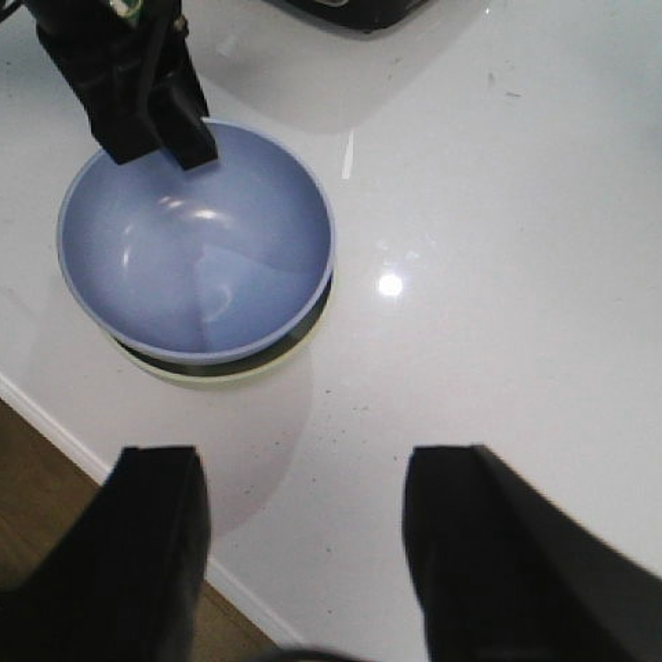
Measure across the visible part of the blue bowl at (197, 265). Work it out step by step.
True size ~ 13.6 cm
Edge pixels: (67, 285), (328, 209)
Size in pixels = sqrt((328 - 67)**2 + (285 - 209)**2) = 272 px
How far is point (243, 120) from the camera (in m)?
0.499
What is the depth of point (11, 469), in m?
1.125
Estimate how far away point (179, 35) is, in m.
0.327
